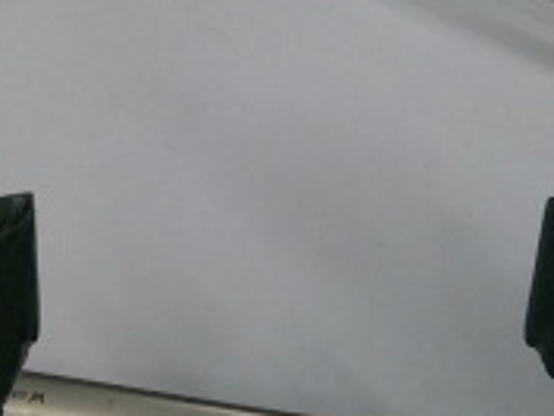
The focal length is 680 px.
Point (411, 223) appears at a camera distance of 16 centimetres.
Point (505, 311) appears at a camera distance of 15 centimetres.
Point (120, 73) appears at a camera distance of 20 centimetres.
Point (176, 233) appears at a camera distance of 16 centimetres.
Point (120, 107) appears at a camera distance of 19 centimetres.
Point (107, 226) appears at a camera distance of 16 centimetres.
